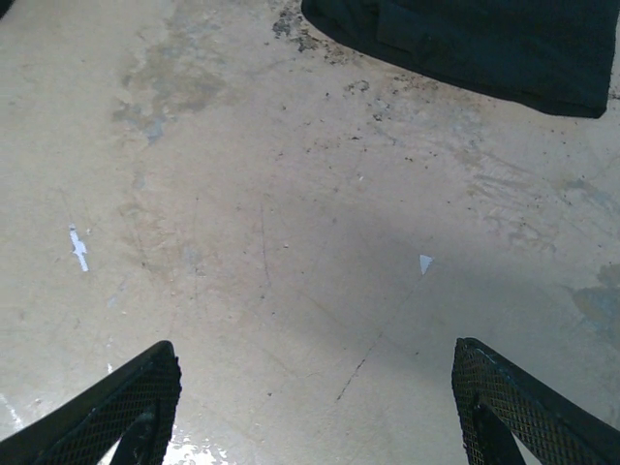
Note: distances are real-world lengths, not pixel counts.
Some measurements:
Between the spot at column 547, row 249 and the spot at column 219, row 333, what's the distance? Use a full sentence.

In the real scene, the spot at column 547, row 249 and the spot at column 219, row 333 are separated by 237 mm, point to point.

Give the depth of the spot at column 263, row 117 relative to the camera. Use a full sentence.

The z-distance from the camera to the spot at column 263, row 117 is 297 mm.

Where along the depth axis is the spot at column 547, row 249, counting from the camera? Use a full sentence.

The camera sees the spot at column 547, row 249 at a depth of 269 mm.

